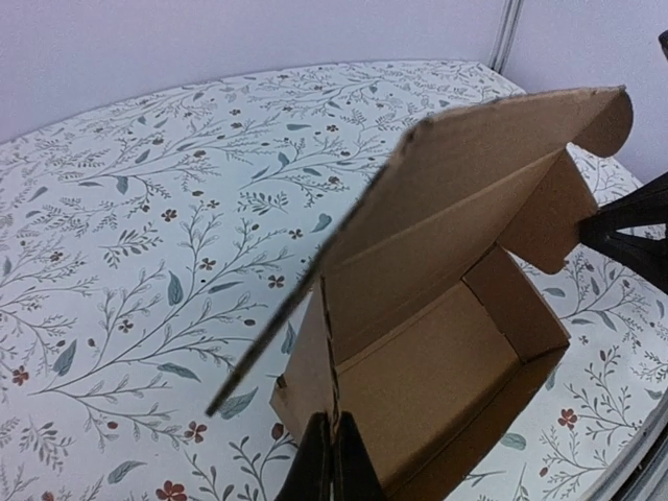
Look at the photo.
Q1. Range to pixel (x=449, y=197)? Reply in plain English.
A1. The distance from the camera to pixel (x=449, y=197) is 9.4 cm.

Q2. Range to pixel (x=232, y=326)? Reply in plain English.
A2. The distance from the camera to pixel (x=232, y=326) is 25.5 cm.

Q3. Range to pixel (x=579, y=26)? Reply in plain English.
A3. The distance from the camera to pixel (x=579, y=26) is 51.0 cm.

